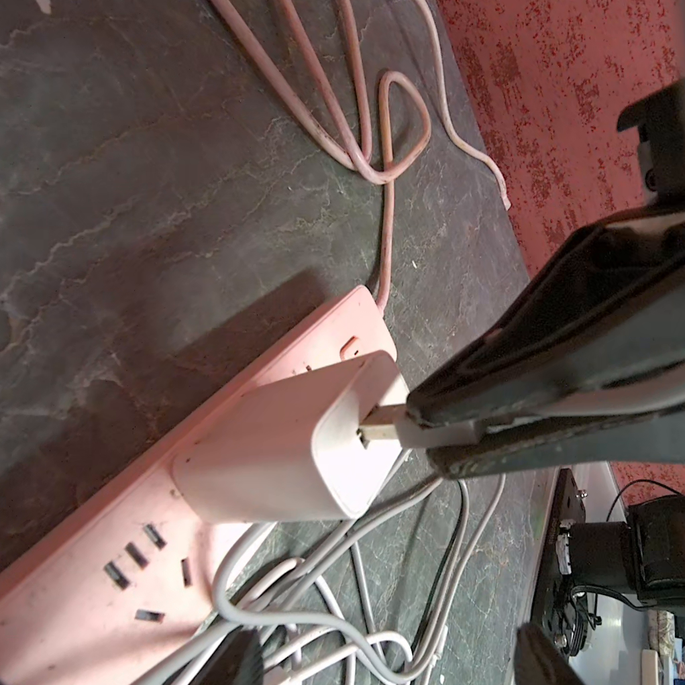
Find the distance between the white charger block at (282, 460) and the camera.
Options: 5 centimetres | 11 centimetres | 8 centimetres
11 centimetres
Which way must you shift to be aligned with the white charger block at (282, 460): left or right?
Options: left | right
left
